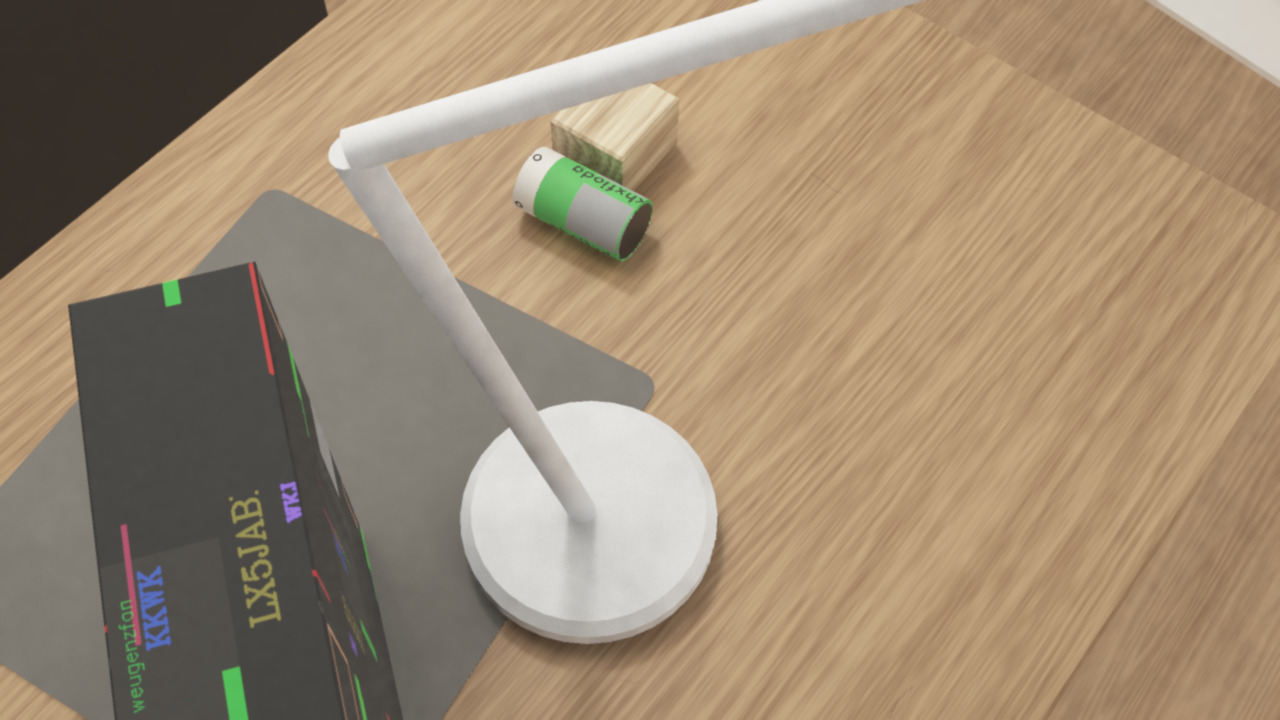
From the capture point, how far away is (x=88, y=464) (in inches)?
15.56

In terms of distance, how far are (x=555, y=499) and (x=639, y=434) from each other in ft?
0.16

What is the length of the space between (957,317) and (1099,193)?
11.0 centimetres

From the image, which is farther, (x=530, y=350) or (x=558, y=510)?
(x=530, y=350)

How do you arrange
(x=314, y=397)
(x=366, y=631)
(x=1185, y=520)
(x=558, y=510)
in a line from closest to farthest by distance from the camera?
(x=366, y=631), (x=558, y=510), (x=314, y=397), (x=1185, y=520)

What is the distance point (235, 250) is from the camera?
0.69m

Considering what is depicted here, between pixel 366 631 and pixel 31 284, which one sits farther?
pixel 31 284

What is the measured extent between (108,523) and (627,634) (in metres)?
0.25

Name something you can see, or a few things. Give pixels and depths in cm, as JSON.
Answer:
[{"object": "block", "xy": [619, 133], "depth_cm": 68.3}]

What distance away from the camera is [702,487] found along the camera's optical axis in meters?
0.61

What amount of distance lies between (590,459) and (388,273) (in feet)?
0.49

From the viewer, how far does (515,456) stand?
61.4 centimetres

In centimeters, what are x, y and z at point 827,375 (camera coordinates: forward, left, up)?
(65.8, -8.8, -0.7)

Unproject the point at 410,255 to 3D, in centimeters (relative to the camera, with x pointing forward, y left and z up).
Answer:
(41.2, 6.7, 3.1)

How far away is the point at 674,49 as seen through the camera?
36.0 centimetres

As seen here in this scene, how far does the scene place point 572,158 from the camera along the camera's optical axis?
70.2cm

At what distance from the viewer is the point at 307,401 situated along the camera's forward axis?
0.49 m

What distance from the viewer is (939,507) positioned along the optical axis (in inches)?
24.59
